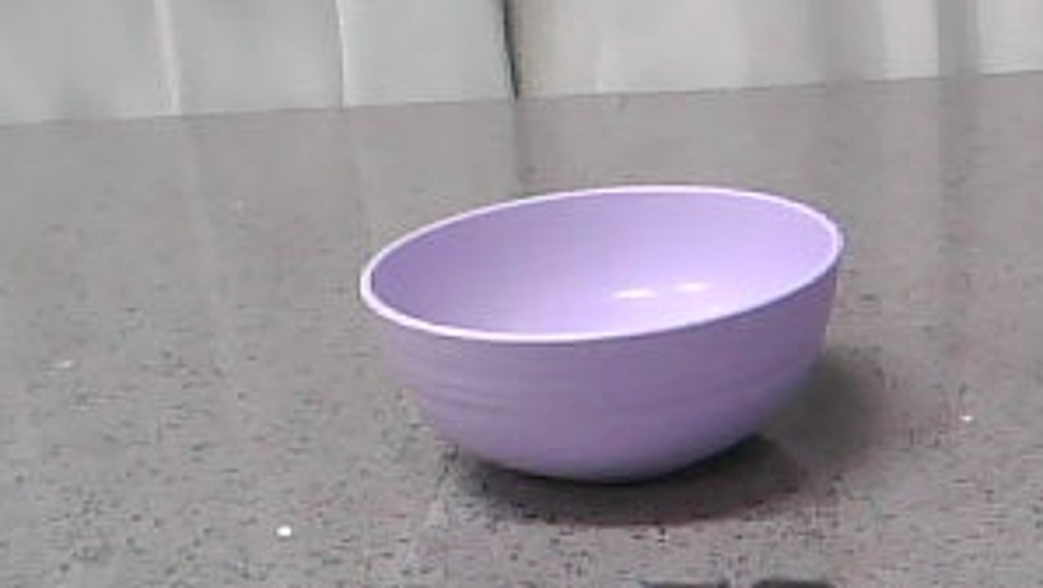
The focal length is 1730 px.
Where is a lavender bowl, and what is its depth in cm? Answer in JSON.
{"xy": [558, 288], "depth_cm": 53.0}
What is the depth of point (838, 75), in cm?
94.9
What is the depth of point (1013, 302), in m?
0.588
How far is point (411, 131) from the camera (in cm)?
89.4
